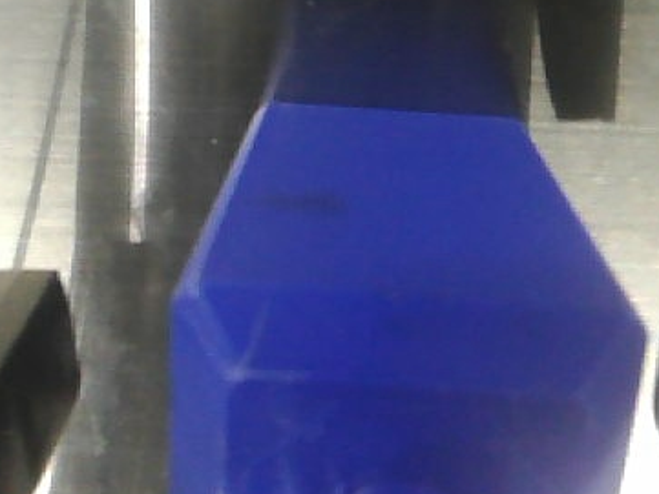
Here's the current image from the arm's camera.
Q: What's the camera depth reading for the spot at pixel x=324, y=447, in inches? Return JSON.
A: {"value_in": 3.2}
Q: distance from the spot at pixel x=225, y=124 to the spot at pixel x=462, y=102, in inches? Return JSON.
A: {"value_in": 1.6}
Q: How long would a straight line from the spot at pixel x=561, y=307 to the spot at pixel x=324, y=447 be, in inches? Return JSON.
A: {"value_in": 1.0}
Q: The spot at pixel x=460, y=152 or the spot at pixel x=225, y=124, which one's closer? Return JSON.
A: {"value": "spot at pixel x=460, y=152"}
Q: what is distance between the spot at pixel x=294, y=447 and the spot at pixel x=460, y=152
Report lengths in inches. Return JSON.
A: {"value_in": 2.4}
